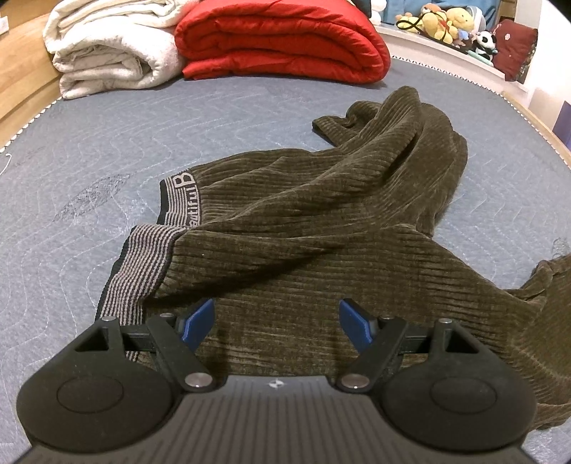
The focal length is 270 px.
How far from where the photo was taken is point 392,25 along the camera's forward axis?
1.031m

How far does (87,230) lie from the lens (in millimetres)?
303

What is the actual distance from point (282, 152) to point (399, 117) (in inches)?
7.69

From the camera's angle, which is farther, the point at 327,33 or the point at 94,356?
the point at 327,33

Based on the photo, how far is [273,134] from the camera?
438 mm

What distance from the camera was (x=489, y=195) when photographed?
1.178 feet

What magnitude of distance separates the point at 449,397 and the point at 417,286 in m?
0.192

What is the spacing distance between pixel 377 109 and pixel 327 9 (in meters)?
0.335

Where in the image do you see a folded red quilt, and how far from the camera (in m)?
[286, 39], 0.550 m

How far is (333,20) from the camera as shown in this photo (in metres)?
0.482

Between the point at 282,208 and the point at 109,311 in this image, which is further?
the point at 282,208

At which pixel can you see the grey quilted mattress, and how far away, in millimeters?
(107, 142), 450 millimeters

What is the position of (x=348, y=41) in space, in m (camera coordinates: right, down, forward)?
(0.167, -0.476, 0.518)

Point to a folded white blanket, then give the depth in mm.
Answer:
(107, 53), 553 mm

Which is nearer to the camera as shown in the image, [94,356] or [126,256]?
[94,356]

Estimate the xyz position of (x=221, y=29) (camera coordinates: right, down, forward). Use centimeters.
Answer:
(-15.8, -53.3, 53.0)

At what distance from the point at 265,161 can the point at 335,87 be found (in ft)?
1.360

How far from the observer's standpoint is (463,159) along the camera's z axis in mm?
335

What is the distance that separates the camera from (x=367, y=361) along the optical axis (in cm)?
6.7

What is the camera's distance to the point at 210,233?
20.4cm
